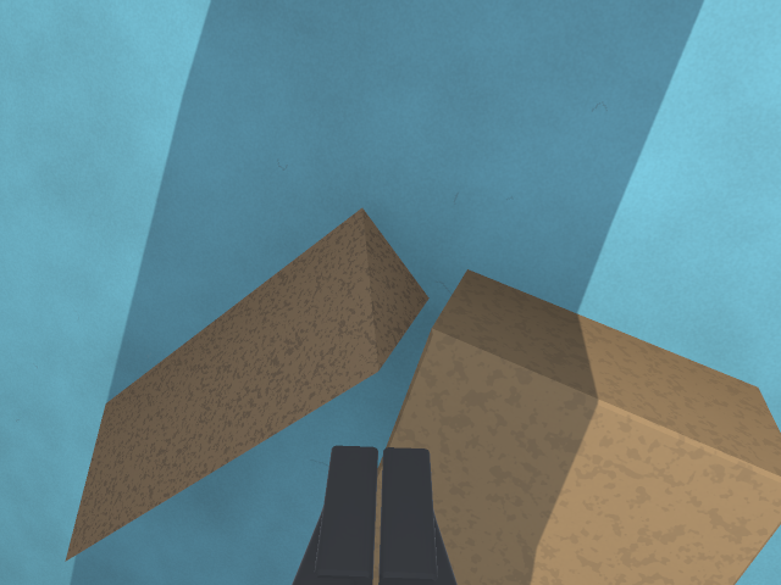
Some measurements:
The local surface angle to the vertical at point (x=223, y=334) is 34 degrees.
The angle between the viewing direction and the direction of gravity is 26 degrees.
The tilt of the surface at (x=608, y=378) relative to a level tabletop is 90 degrees.
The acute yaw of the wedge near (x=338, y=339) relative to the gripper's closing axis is 40 degrees.
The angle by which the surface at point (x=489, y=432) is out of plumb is 90 degrees.
